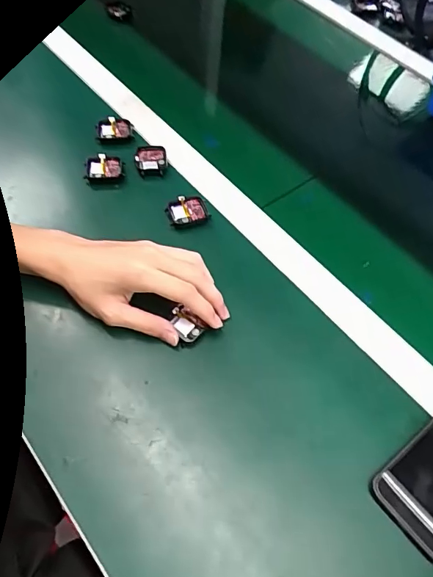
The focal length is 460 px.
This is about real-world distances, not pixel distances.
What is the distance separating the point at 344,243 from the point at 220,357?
0.665 ft

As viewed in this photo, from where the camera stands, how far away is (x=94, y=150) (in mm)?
583

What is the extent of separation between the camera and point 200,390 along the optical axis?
439 mm

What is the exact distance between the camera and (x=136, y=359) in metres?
0.442

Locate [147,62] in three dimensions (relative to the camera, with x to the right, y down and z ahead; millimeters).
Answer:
(-126, -411, 836)

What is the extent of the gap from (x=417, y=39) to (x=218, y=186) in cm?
49.9

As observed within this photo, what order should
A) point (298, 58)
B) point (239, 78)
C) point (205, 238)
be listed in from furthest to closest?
point (239, 78) > point (298, 58) > point (205, 238)

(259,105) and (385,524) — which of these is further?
(259,105)

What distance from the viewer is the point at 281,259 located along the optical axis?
578 millimetres

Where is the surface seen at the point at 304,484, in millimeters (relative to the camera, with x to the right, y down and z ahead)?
(77, 172, 405)

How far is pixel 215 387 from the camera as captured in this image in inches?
17.43

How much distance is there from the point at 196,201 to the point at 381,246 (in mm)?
217

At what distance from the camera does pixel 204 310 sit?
0.433m

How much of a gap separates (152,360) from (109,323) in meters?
0.054

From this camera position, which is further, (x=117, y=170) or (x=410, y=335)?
(x=117, y=170)

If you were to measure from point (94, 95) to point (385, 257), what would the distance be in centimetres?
45.7

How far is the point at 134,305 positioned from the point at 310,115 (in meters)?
0.930

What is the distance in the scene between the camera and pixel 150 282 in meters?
0.419

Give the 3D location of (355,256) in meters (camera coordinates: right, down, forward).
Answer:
(0.158, -0.036, 0.525)

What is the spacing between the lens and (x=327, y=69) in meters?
0.968

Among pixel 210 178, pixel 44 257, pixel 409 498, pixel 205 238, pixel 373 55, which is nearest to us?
pixel 409 498

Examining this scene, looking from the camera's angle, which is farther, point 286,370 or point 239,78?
point 239,78

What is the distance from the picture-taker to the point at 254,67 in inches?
41.74
